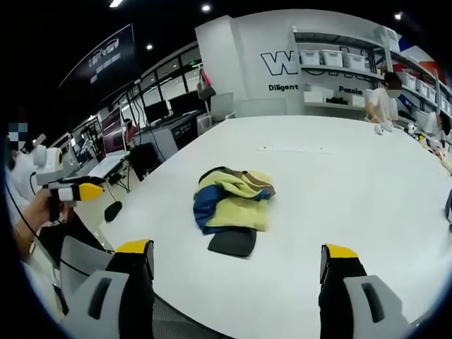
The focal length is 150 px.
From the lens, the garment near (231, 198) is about 14 inches away.
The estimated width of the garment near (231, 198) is 7 inches.
